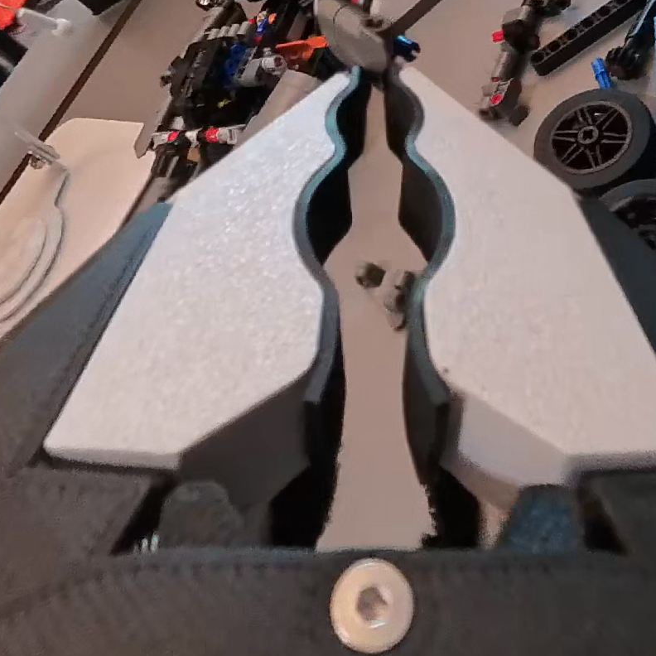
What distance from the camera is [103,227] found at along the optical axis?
413 mm

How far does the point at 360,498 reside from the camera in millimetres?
248

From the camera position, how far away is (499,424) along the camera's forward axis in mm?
70

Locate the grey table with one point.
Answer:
(452, 2)

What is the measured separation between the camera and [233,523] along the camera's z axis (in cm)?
6.5

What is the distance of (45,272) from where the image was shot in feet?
1.396

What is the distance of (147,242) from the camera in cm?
9.0

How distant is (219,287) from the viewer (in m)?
0.084

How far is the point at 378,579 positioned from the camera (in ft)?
0.192
